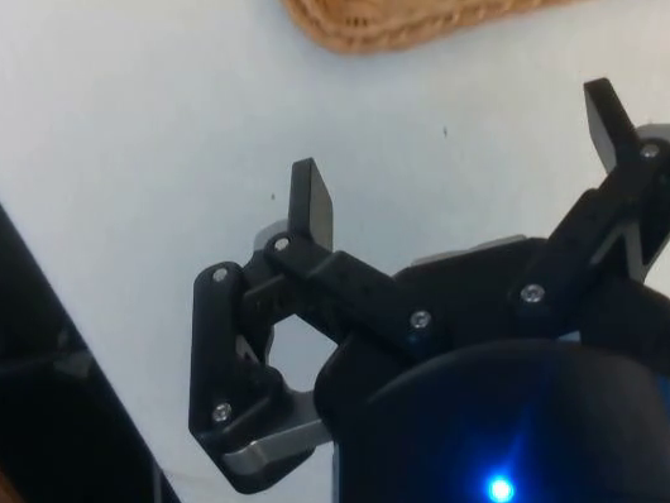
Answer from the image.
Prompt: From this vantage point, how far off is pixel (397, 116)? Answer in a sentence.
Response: Pixel (397, 116) sits 1.4 feet from the camera.

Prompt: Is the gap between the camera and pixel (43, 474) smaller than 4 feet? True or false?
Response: False.

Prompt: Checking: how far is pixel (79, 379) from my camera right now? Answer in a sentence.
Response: Measured from the camera, pixel (79, 379) is 5.8 feet away.

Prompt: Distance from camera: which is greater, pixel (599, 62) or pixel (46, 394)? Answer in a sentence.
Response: Between pixel (599, 62) and pixel (46, 394), the greater distance from the camera belongs to pixel (46, 394).

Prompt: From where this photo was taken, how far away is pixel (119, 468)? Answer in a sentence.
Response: Pixel (119, 468) is at a depth of 5.8 feet.

